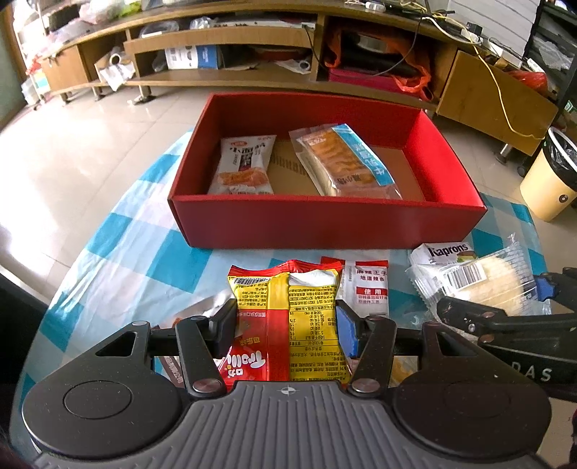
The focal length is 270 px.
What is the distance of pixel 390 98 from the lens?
710 mm

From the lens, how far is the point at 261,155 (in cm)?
28.1

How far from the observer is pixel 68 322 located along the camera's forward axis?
19.6cm

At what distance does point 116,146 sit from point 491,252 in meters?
1.029

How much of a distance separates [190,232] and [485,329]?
0.224 m

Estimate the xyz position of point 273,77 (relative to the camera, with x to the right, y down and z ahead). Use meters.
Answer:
(-0.047, -0.535, 0.749)

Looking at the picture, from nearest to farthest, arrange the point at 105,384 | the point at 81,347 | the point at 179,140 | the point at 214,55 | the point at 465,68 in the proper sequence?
1. the point at 105,384
2. the point at 81,347
3. the point at 179,140
4. the point at 465,68
5. the point at 214,55

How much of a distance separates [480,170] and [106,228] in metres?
1.022

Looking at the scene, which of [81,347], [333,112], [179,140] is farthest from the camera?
[179,140]

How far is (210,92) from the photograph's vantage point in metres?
0.905

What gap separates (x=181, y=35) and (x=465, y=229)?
911 mm

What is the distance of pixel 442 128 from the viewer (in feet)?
2.781

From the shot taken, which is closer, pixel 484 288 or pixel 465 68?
pixel 484 288

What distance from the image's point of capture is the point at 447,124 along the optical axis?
2.847ft

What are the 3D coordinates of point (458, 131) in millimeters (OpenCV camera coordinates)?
(677, -448, 851)

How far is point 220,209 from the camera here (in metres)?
0.197

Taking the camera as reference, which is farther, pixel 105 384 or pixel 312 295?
pixel 312 295

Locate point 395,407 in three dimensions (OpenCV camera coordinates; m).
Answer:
(0.024, 0.037, 0.050)

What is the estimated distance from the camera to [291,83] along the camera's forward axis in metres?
0.733

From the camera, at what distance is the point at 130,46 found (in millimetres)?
649

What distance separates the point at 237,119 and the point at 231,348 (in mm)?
283

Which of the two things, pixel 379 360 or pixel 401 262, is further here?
pixel 401 262

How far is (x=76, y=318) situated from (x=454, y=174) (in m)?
0.419
